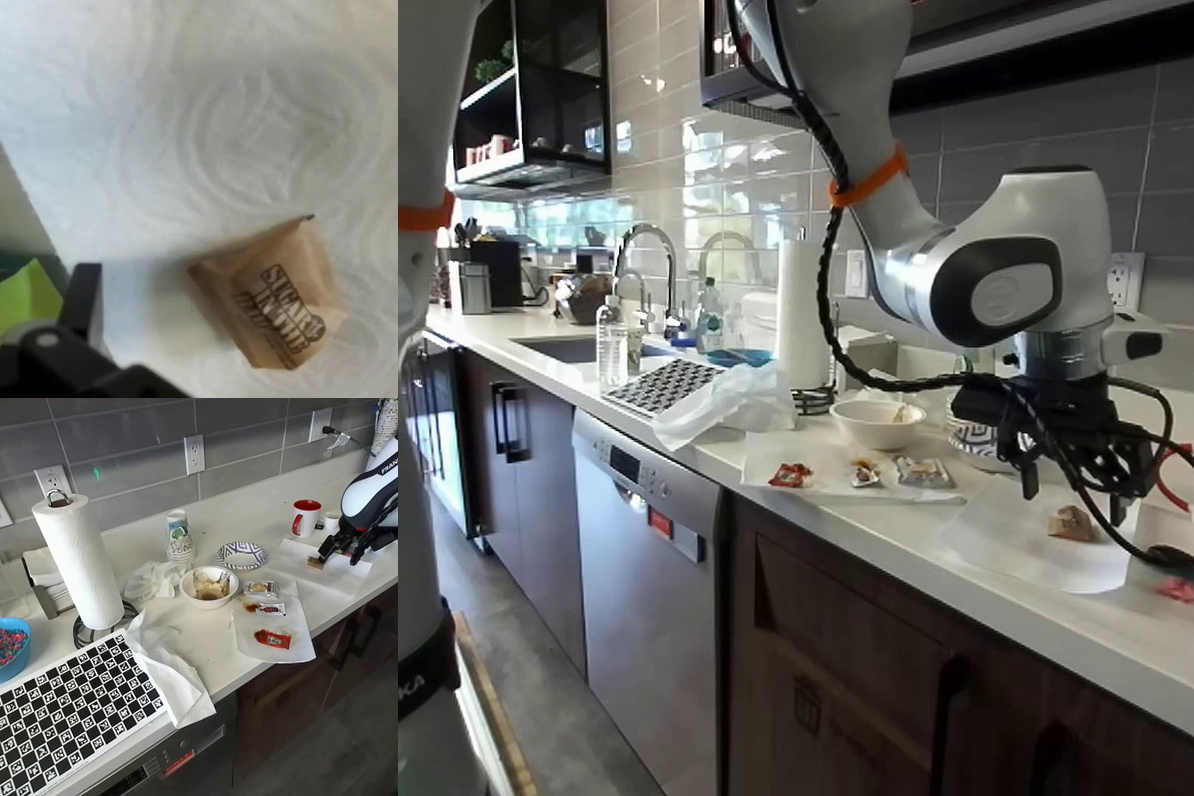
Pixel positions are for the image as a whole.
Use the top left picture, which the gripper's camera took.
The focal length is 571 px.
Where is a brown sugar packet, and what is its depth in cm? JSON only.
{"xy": [275, 301], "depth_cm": 19.9}
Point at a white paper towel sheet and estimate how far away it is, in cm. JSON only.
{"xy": [236, 81], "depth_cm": 16.4}
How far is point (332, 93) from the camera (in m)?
0.165
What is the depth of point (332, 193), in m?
0.185
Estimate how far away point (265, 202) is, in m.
0.187
